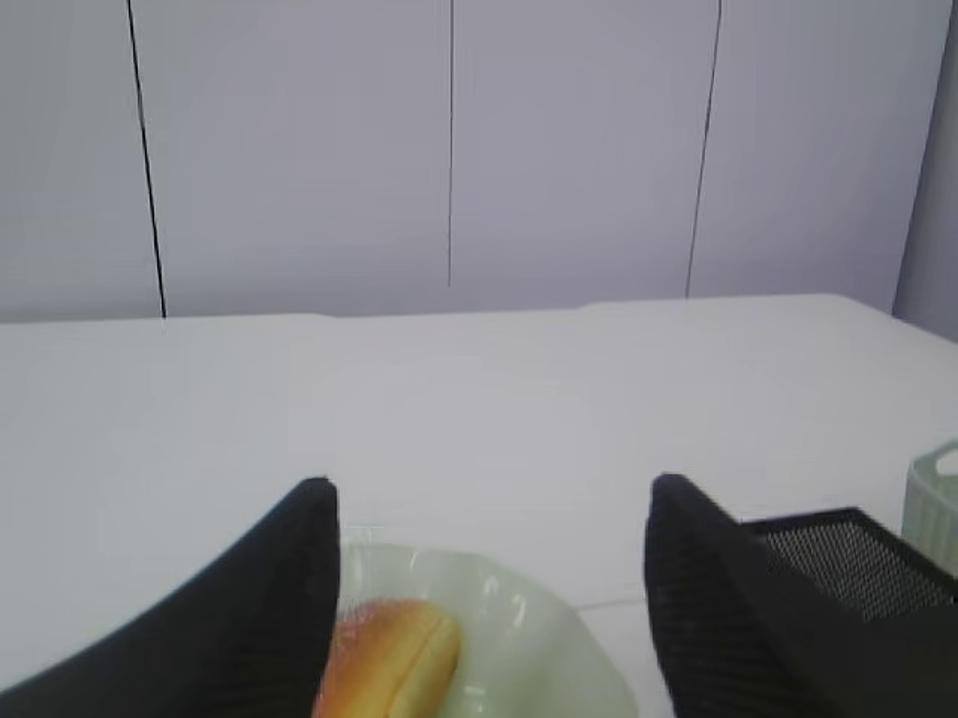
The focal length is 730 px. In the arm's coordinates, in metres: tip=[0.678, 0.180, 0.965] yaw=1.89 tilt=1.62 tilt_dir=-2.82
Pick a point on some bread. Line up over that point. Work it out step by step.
Bread: at (391, 664)
Going straight down, the gripper lands: below the picture
Offset right in the picture ≈ -0.031 m
Offset up in the picture ≈ 0.160 m
Picture right, in the arm's axes = (cos(yaw), sin(yaw)) = (cos(1.89), sin(1.89)) = (-0.314, 0.949)
Picture up, in the arm's axes = (-sin(yaw), cos(yaw)) = (-0.949, -0.314)
Move = offset right × picture right + offset up × picture up = -0.031 × (-0.314, 0.949) + 0.160 × (-0.949, -0.314) = (-0.142, -0.080) m
Target = tip + move = (0.678, 0.180) + (-0.142, -0.080) = (0.536, 0.100) m
Distance to move = √((-0.142)² + (-0.080)²) = 0.163 m
Lined up before moving (within 0.02 m)? 0.163 ≥ 0.02, so no
